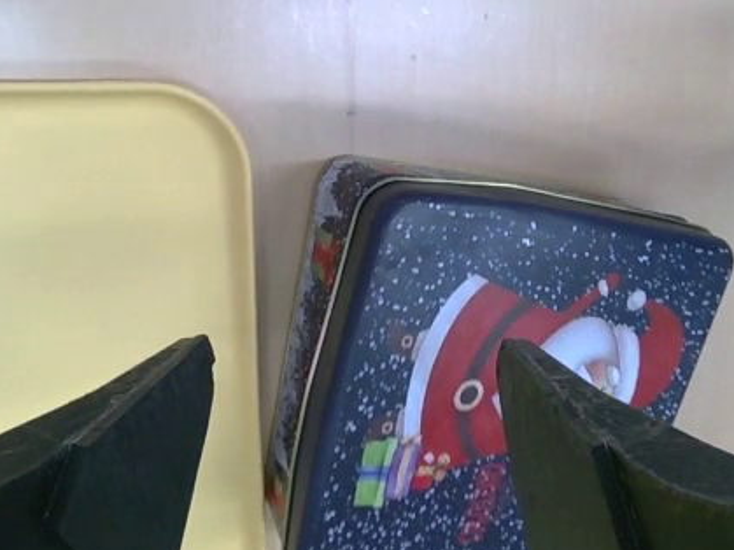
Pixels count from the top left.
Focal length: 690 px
Query: If I drew a straight line from the point at 98,211 to the point at 470,529, how long would it be? Use millimeters. A rough figure will do.
Result: about 200mm
Query: I want to know how far the point at 470,529 is from the camera. Use millimeters. A rough figure will do.
Result: about 293mm
Query: Give me the range from the camera to the point at 188,16. Use millimeters. A rough figure will do.
Result: about 249mm
Query: Depth ordering question: the point at 141,428 in front of the point at 98,211 relative to the camera? Return a boolean.
Result: true
